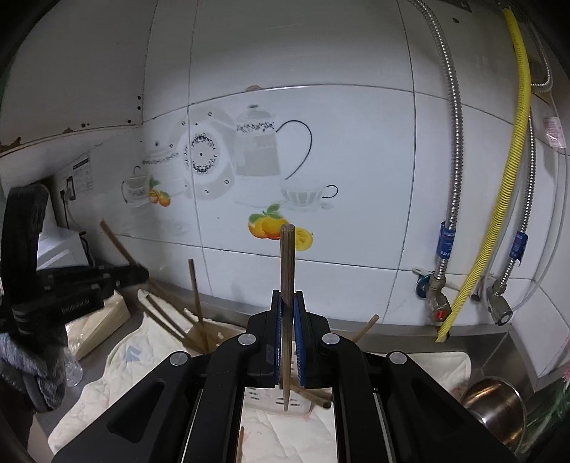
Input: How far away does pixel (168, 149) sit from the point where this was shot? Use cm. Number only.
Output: 31.9
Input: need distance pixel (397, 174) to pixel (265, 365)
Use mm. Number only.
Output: 262
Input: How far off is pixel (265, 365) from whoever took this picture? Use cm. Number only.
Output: 6.9
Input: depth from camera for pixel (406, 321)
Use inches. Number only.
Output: 12.6
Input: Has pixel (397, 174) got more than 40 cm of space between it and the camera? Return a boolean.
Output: False
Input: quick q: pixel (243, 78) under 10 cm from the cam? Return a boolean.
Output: False
